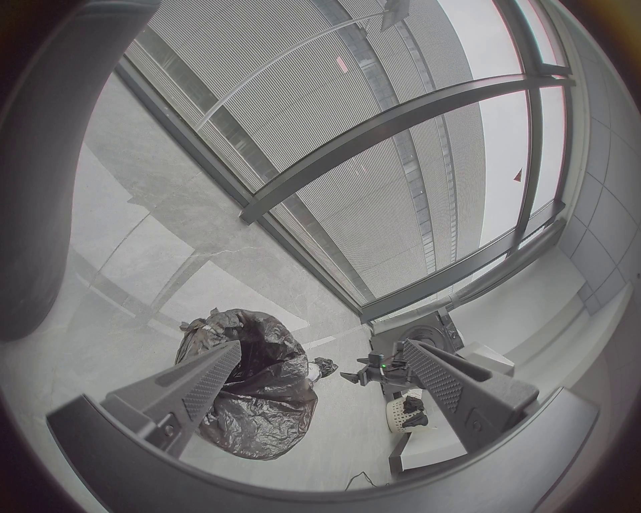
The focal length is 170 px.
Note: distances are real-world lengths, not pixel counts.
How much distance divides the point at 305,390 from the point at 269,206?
27.15 inches

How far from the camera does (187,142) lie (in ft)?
1.749

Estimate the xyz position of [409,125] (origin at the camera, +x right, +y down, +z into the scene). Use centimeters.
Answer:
(35.2, -52.9, 54.2)

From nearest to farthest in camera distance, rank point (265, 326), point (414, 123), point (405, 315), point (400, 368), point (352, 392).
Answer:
point (265, 326)
point (400, 368)
point (414, 123)
point (352, 392)
point (405, 315)

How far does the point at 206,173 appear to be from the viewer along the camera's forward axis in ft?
2.088

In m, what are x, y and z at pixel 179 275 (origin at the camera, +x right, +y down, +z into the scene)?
(-0.385, 0.049, 0.385)

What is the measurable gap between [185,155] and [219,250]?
460 mm

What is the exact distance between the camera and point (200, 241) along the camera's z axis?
1.624 feet

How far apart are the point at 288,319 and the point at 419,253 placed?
1114 mm

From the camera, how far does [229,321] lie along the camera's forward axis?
22.0cm

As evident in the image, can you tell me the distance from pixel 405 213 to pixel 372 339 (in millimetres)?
1290

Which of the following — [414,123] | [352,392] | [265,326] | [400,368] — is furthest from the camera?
[352,392]

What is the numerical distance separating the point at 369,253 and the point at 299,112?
37.20 inches

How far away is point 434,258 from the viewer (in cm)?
133.9

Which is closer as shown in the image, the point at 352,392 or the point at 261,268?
the point at 261,268

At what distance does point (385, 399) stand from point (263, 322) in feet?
5.421

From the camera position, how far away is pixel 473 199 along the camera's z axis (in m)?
0.941

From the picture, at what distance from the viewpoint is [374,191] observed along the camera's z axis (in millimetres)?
859

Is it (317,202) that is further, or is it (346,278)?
(346,278)

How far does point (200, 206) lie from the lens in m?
0.545

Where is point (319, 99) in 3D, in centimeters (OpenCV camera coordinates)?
(-0.6, -65.0, 55.6)

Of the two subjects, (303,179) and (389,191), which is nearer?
(303,179)

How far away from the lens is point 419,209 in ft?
3.173
